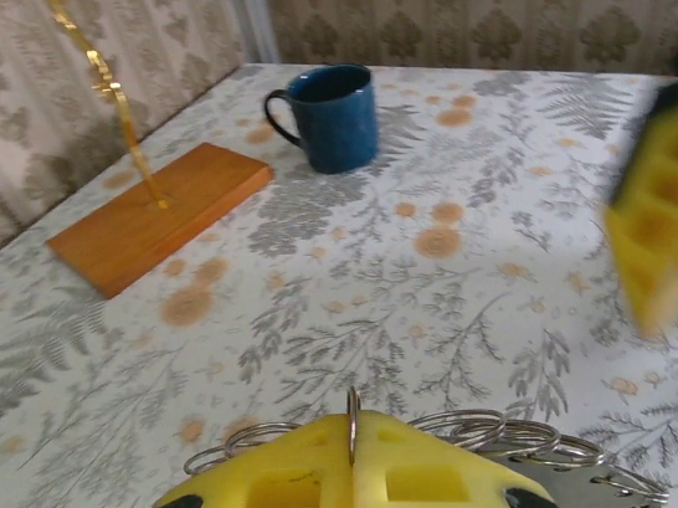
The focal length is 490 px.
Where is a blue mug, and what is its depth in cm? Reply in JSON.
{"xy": [349, 126], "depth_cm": 47.7}
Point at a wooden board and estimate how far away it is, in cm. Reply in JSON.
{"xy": [129, 235], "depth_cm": 47.0}
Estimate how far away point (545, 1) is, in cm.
60.0
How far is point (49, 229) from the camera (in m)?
0.535
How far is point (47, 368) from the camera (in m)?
0.383
